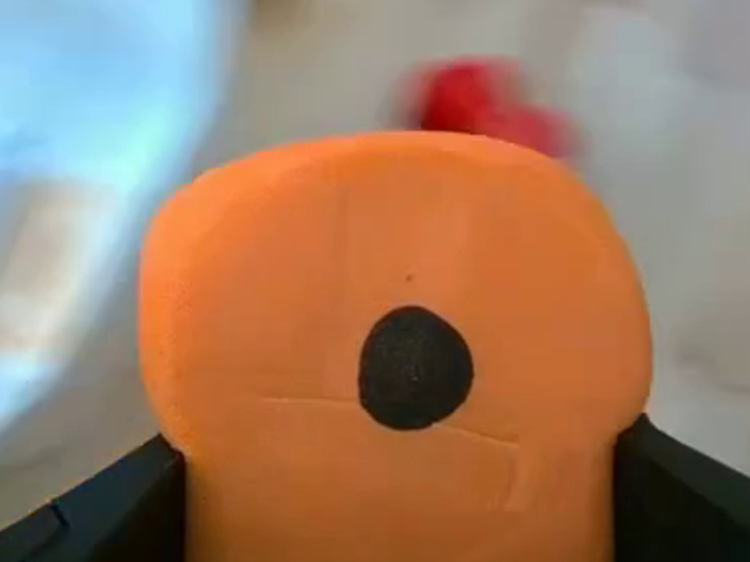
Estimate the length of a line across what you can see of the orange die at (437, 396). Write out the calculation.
True size ≈ 6.7 cm
Endpoints: (164, 428), (649, 372)
Size in the image = √((649 − 164)² + (428 − 372)²) = 488 px
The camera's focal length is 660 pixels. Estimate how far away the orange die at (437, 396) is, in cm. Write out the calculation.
Distance = focal length × true size / size in the image = 660 × 6.7 / 488 = 9.1 cm
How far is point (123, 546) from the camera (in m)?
0.071
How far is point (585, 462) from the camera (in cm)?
9.1
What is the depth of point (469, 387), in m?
0.088
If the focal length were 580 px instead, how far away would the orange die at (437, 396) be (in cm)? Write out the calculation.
Distance = focal length × true size / size in the image = 580 × 6.7 / 488 = 8.0 cm
